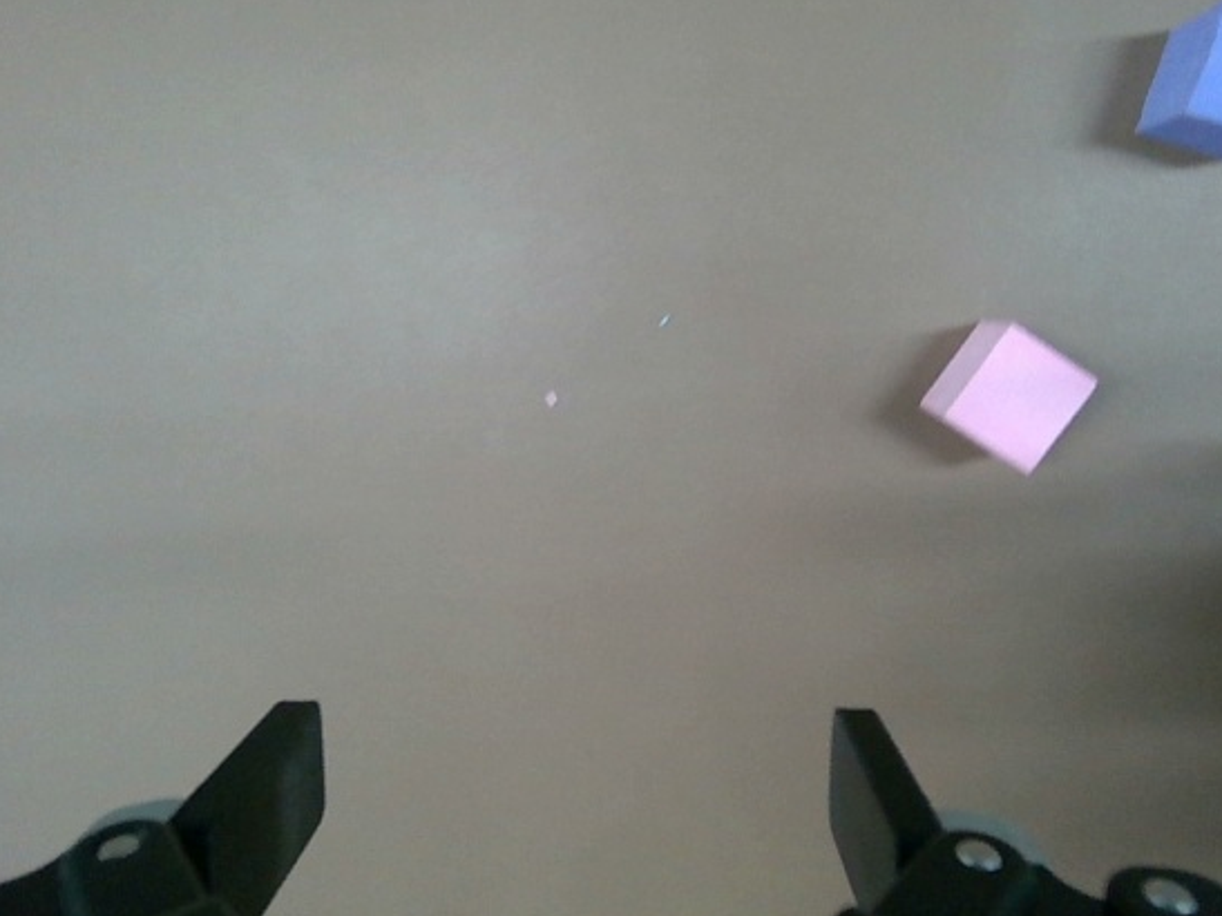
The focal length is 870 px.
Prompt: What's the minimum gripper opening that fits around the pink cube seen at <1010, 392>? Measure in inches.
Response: 2.9 inches

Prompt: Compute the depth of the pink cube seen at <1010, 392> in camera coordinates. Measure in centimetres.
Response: 48.5 centimetres

